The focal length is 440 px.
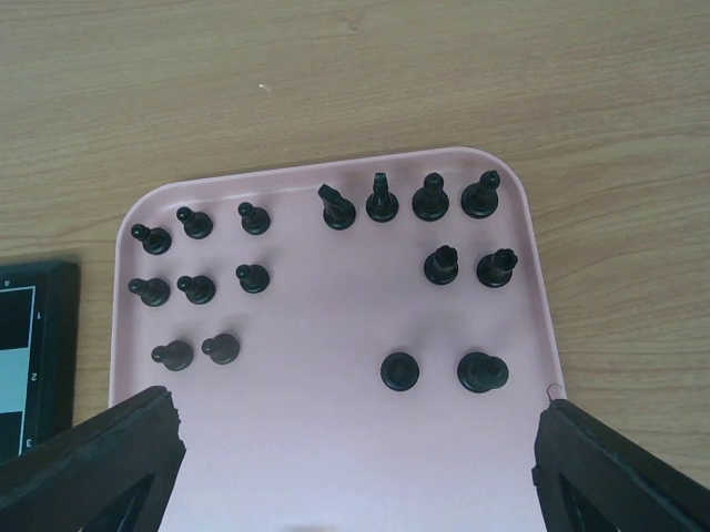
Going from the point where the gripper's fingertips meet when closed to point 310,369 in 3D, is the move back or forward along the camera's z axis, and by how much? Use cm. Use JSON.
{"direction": "forward", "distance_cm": 12.6}

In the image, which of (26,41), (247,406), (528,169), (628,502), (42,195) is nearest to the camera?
(628,502)

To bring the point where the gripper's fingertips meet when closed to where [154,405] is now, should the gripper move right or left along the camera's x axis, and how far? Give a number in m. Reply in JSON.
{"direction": "left", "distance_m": 0.041}

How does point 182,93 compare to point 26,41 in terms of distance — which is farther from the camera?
point 26,41

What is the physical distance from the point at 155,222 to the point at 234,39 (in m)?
0.130

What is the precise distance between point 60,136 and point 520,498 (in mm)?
332

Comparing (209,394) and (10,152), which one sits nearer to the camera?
(209,394)

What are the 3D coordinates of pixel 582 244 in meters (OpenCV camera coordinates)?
(0.120, -0.011, 0.228)

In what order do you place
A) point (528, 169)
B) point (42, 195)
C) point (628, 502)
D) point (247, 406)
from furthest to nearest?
point (42, 195) > point (528, 169) > point (247, 406) > point (628, 502)

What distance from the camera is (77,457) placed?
6.5cm

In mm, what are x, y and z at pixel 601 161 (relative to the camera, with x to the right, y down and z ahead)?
(136, -57, 237)

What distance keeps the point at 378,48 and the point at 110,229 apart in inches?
7.70

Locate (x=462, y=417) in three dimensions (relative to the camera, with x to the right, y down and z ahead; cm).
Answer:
(5.1, 7.4, 20.9)

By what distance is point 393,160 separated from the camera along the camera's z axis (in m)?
0.235

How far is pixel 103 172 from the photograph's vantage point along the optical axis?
0.263 m

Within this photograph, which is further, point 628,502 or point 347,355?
point 347,355

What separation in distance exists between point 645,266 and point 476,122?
0.118 meters

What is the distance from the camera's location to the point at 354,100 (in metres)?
0.260

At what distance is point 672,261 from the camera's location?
22.2 cm

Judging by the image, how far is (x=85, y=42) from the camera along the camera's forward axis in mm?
289

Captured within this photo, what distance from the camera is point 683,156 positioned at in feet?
0.767

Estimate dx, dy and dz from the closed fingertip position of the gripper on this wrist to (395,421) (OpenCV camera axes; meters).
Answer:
(0.018, 0.043, 0.116)

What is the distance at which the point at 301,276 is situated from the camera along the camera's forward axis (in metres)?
0.234

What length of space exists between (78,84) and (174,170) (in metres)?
0.097

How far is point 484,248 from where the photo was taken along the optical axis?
0.228 m

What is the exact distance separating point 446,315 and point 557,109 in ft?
0.448

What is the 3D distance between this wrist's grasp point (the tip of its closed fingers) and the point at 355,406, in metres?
0.125
